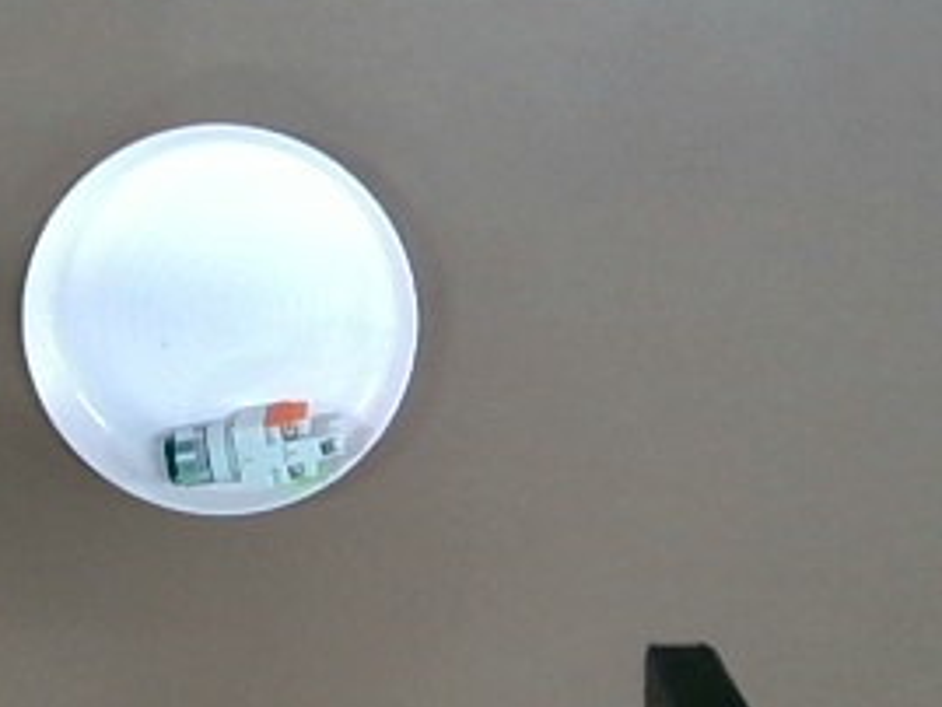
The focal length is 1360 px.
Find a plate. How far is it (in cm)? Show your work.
Pixel: (215, 271)
Edges: (22, 318), (418, 318)
Apparent size = 418 - 22 = 396 px
Real size ≈ 18.6 cm
Depth = focal length × real size / apparent size = 1360 × 18.6 / 396 = 63.9 cm
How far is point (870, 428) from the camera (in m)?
0.649
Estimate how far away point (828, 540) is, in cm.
65.4
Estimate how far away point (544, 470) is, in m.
0.654
